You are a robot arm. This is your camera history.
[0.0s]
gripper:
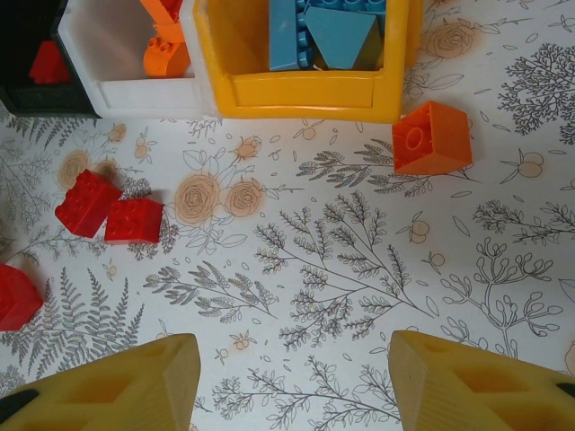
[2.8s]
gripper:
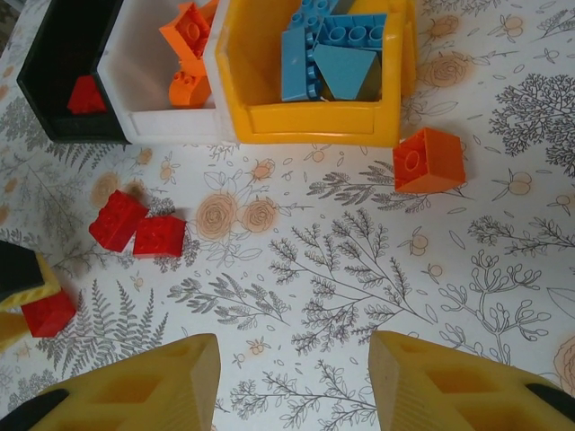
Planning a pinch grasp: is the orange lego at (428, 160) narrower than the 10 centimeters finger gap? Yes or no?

yes

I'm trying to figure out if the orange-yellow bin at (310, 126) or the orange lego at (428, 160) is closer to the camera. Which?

the orange lego

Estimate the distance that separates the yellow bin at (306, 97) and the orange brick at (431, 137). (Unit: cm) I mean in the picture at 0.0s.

7.6 centimeters

